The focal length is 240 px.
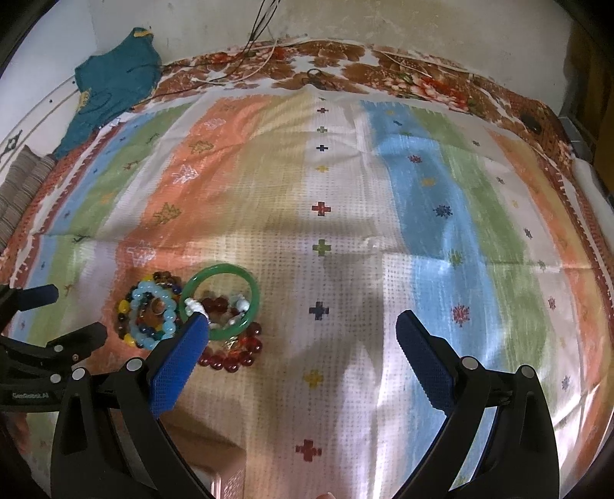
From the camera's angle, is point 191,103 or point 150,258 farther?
point 191,103

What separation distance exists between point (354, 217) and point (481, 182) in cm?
24.2

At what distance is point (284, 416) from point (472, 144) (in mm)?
525

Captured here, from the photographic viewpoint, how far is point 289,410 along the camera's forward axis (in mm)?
144

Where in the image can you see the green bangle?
(253, 292)

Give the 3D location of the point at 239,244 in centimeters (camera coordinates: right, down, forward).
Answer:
(-6.2, -0.6, 21.3)

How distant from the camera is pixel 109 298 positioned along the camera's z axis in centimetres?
18.6

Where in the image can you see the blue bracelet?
(140,292)

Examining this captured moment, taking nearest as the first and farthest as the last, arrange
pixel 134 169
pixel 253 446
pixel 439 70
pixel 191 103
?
pixel 253 446
pixel 134 169
pixel 191 103
pixel 439 70

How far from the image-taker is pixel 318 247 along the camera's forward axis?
0.21m

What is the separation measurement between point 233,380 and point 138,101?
2.668ft

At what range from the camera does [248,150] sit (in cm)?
30.7

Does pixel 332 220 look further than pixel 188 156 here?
No

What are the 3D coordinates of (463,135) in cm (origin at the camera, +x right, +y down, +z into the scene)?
(32.6, -24.1, 36.5)

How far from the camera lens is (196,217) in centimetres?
24.1

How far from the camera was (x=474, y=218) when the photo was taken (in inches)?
9.50

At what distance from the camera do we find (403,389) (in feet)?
0.50

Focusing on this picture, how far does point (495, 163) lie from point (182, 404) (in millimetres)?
581

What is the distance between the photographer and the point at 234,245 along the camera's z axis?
213 millimetres
